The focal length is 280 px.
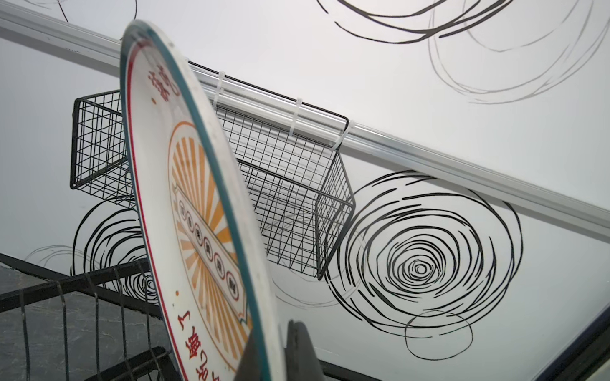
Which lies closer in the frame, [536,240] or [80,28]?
[80,28]

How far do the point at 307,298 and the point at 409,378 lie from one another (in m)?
0.266

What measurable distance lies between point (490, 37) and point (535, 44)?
5.4 centimetres

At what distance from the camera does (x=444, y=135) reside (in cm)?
41.4

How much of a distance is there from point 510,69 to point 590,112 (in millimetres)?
120

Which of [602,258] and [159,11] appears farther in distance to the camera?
[602,258]

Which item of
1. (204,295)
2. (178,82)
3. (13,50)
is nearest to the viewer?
(178,82)

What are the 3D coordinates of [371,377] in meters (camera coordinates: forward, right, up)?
(0.604, 0.130, -0.356)

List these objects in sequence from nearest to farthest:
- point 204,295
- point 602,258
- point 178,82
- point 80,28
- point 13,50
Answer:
point 178,82, point 204,295, point 80,28, point 13,50, point 602,258

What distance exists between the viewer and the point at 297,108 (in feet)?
1.206

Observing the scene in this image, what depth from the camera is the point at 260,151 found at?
0.406 metres

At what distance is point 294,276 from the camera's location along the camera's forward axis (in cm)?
52.9

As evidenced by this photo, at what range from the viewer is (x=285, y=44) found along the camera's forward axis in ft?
1.216

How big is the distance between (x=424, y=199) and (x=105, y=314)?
1.878ft

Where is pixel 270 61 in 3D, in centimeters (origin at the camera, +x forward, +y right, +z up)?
(37.8, -4.9, 16.8)

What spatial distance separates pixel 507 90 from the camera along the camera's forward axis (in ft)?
1.291

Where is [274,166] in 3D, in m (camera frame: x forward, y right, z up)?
(0.415, -0.048, 0.034)

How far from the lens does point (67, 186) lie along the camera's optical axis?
46.4cm

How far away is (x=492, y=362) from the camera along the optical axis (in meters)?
0.583

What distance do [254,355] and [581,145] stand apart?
0.527 metres

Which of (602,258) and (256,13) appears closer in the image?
(256,13)

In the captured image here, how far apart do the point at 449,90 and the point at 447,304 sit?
353 mm

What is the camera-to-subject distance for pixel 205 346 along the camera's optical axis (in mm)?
155
